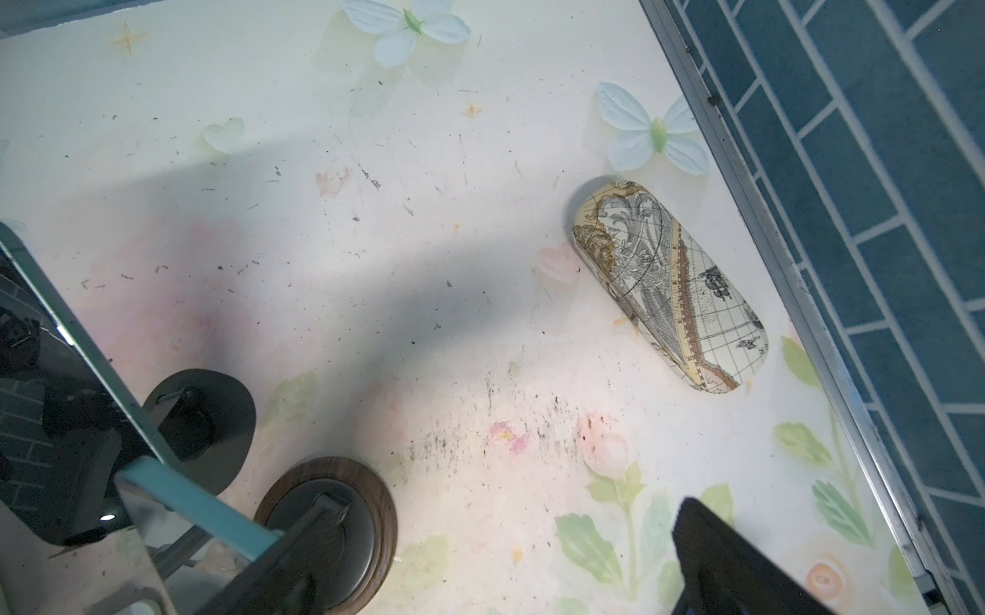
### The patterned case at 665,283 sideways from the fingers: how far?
0.114m right.

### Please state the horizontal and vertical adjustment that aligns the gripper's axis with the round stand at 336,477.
0.108m left and 0.105m down.

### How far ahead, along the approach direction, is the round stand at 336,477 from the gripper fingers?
0.104m.

